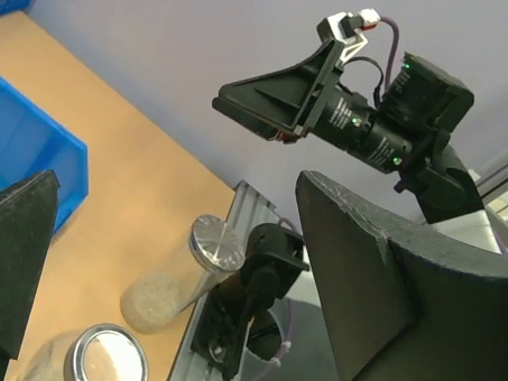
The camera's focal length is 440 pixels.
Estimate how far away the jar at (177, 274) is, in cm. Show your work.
Actual size ≈ 5.5 cm
Edge pixels: (163, 260), (199, 296)
Size in pixels = √((199 − 163)² + (296 − 260)²) = 51 px
Depth = focal length × actual size ÷ size in pixels = 440 × 5.5 ÷ 51 = 47.5 cm
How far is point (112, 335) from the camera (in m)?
0.36
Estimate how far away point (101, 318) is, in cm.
48.7
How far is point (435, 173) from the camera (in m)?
0.43
